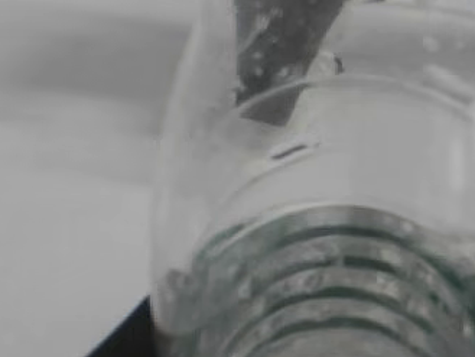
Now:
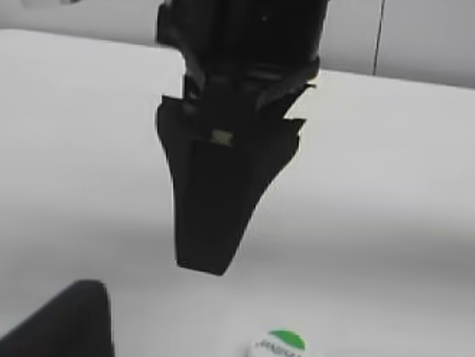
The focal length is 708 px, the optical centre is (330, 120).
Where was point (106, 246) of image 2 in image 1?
[72, 36]
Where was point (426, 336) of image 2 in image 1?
[441, 120]
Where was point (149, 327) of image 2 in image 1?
[124, 105]
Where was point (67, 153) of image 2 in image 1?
out of view
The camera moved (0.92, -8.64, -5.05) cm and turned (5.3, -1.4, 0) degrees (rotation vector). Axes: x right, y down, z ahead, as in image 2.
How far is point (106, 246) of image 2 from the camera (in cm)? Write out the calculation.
In image 1: (72, 36)
Lens distortion: small
Corrected for the turn = (72, 36) rotated by (-5.3, 1.4, 0) degrees = (93, 102)
Disparity in y = 102 - 246 = -144 px
Pixels from centre = 102 - 120 = -18 px
Depth = (focal length * move down - pixels from centre * move ahead) / disparity = (708 * (-8.64) - (-18) * (-5.05)) / (-144) = (-6117.12 - 90.9) / (-144) = -6208.02 / (-144) = 43.1 cm
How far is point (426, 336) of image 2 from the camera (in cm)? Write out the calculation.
In image 1: (441, 120)
Lens distortion: small
Corrected for the turn = (441, 120) rotated by (-5.3, 1.4, 0) degrees = (459, 186)
Disparity in y = 186 - 336 = -150 px
Pixels from centre = 186 - 120 = 66 px
Depth = (focal length * move down - pixels from centre * move ahead) / disparity = (708 * (-8.64) - 66 * (-5.05)) / (-150) = (-6117.12 - (-333.3)) / (-150) = -5783.82 / (-150) = 38.6 cm
